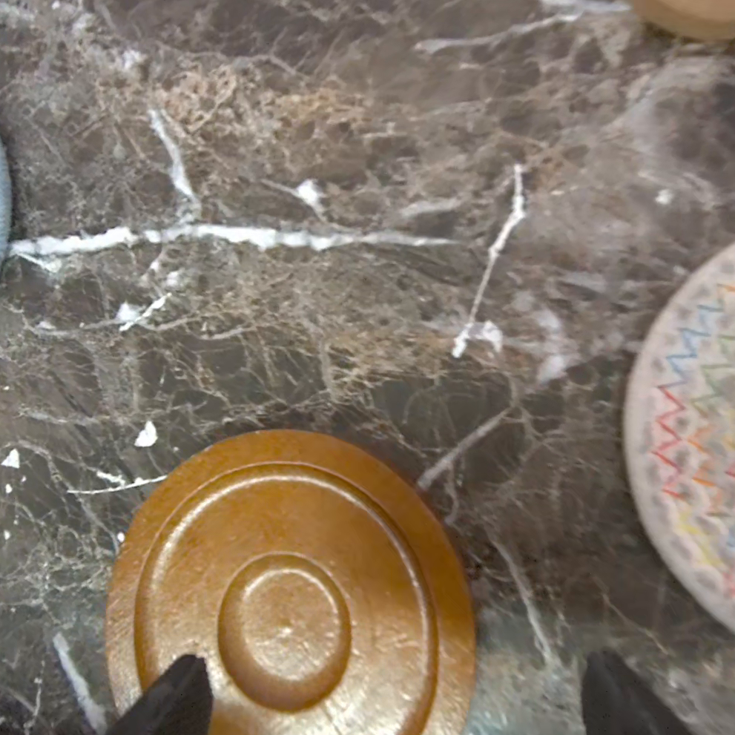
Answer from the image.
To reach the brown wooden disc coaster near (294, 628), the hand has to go left.
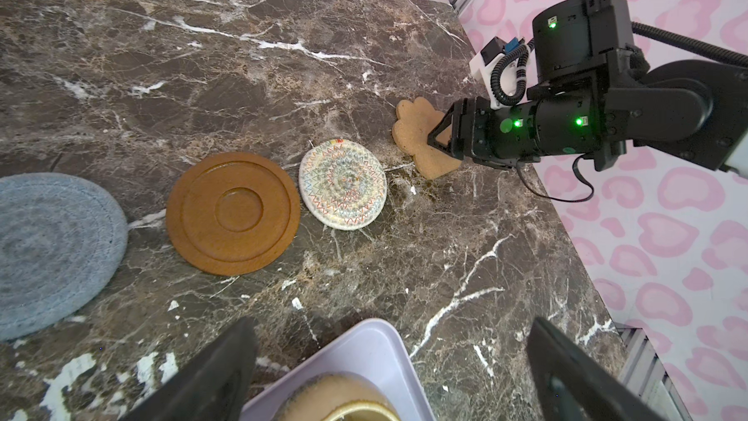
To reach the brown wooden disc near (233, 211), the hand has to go left.
